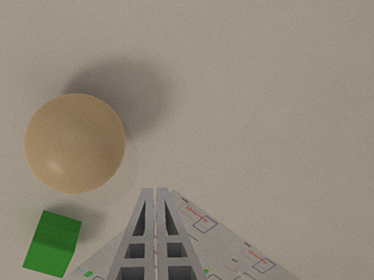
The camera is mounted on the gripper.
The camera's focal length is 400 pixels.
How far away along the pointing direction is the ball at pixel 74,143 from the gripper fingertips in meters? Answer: 0.077
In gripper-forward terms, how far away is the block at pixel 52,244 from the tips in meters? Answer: 0.096
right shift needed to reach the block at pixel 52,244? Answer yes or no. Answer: no
